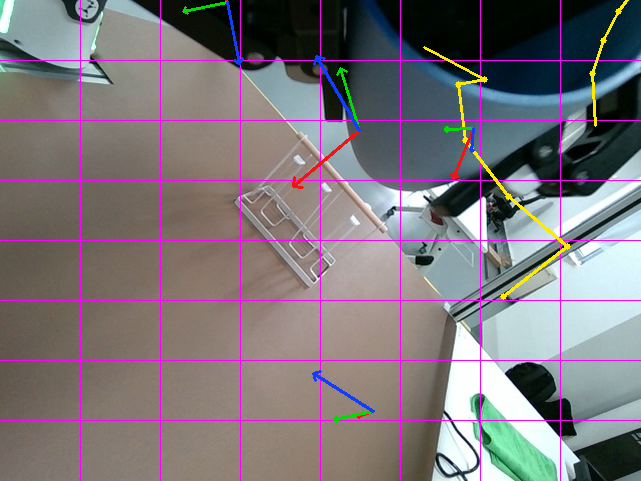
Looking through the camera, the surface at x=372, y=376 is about 0.727 m away.
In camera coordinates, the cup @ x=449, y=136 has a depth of 0.110 m.
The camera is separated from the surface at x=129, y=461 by 0.374 m.
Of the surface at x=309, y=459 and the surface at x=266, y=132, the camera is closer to the surface at x=309, y=459.
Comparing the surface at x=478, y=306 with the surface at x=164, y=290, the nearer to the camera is the surface at x=164, y=290.
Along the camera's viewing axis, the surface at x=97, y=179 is 0.564 m out.
